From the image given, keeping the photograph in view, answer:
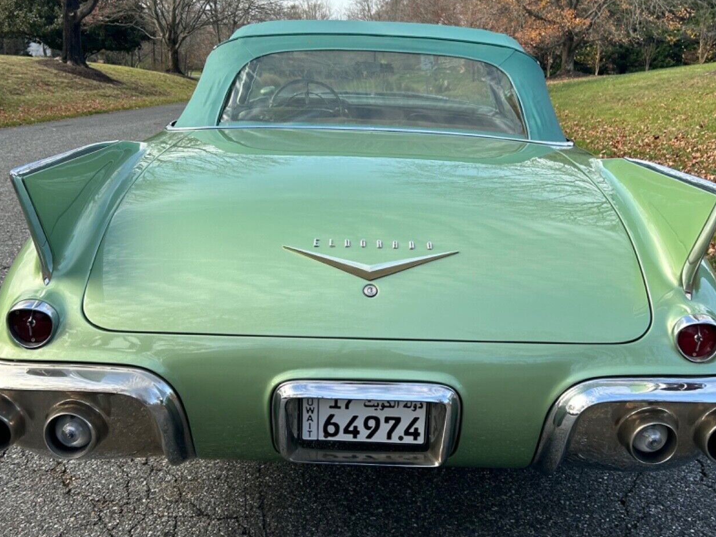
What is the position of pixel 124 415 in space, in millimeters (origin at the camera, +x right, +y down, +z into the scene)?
(-577, 363, 1707)

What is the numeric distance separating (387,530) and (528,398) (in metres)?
0.75

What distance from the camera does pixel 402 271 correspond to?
1.72 m

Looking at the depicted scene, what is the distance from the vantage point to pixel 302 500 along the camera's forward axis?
7.47 feet

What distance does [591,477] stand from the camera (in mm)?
2436

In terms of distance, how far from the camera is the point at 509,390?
1.66 m

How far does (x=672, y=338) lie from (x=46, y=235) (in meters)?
1.62

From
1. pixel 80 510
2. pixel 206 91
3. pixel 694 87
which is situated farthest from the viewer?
pixel 694 87

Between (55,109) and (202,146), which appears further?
(55,109)

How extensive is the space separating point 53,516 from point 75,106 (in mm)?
18868

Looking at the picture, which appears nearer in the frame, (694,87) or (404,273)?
(404,273)

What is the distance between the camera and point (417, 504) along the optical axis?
226 cm

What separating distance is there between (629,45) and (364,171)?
38878 mm

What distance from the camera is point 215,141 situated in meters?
2.50

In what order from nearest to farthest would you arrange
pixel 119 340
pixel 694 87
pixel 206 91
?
pixel 119 340
pixel 206 91
pixel 694 87

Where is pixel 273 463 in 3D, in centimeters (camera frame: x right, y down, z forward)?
(-30, 70, 246)

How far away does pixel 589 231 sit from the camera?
1855mm

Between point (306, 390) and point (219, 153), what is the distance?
1014 millimetres

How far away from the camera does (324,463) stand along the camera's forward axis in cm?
178

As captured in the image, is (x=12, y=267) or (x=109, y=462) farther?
(x=109, y=462)

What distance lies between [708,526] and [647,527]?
19 centimetres

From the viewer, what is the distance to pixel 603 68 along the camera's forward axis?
3798 centimetres

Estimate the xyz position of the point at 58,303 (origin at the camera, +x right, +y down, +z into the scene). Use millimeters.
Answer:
(-752, 87, 1726)
